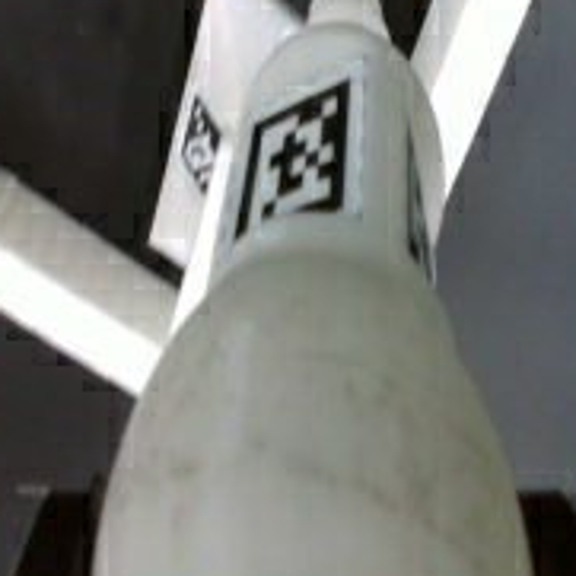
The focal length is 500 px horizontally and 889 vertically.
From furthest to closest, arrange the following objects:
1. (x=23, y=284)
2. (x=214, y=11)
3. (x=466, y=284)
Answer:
(x=466, y=284) → (x=23, y=284) → (x=214, y=11)

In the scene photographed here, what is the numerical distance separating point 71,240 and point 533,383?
0.24 meters

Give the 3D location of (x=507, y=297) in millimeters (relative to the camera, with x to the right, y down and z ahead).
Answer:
(109, 3, 255)

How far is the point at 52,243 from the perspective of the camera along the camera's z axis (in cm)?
23.1

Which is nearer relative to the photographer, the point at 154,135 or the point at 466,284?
the point at 154,135

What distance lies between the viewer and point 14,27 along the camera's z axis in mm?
210

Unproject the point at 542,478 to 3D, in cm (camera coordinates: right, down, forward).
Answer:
(14.3, 6.0, 29.3)

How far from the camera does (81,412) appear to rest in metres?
0.28

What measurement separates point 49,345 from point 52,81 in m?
0.08

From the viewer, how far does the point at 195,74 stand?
206mm

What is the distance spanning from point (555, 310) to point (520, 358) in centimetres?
2.1

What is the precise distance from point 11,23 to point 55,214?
0.171ft

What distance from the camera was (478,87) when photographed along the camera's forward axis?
19.2cm

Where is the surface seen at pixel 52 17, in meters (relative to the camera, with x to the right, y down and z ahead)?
(-0.100, -0.065, 0.209)

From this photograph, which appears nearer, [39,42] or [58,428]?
[39,42]

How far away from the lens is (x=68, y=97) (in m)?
0.22

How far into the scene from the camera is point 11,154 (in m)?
0.23

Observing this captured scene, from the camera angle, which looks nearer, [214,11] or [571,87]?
[214,11]

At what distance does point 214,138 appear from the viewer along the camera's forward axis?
0.694ft

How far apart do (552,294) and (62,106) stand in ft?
0.78

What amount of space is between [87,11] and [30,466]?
160mm

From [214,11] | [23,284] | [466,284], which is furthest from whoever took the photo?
[466,284]

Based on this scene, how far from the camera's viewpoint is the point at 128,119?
223 millimetres
